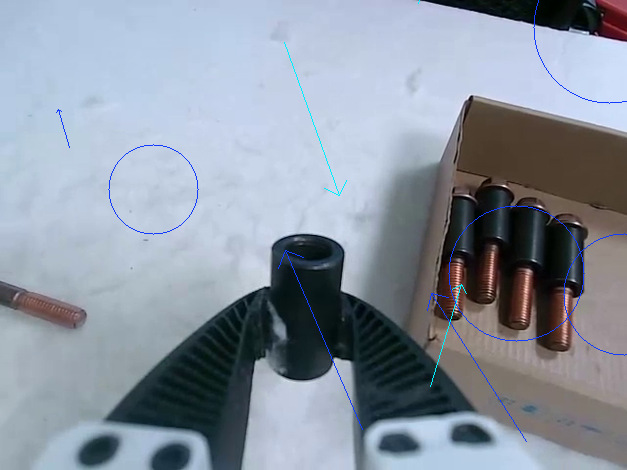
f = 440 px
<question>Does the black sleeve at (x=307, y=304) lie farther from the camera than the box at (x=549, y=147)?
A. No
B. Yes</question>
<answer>A. No</answer>
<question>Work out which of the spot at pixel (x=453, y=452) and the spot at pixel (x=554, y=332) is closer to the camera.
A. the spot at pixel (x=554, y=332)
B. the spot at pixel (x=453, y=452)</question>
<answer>B. the spot at pixel (x=453, y=452)</answer>
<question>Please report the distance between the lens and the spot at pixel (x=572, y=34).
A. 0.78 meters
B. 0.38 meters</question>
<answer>B. 0.38 meters</answer>
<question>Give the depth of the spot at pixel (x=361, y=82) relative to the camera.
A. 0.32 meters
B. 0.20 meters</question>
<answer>A. 0.32 meters</answer>
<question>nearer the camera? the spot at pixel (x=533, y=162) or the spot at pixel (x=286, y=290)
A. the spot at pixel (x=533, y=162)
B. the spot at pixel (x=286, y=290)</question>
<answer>B. the spot at pixel (x=286, y=290)</answer>
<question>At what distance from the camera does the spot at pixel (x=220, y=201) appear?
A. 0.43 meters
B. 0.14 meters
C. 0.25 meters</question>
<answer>C. 0.25 meters</answer>
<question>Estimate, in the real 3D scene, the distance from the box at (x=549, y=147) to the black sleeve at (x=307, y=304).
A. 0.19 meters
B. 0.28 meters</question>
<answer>A. 0.19 meters</answer>
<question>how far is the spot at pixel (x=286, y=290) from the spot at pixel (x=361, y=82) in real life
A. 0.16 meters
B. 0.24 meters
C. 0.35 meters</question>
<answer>B. 0.24 meters</answer>
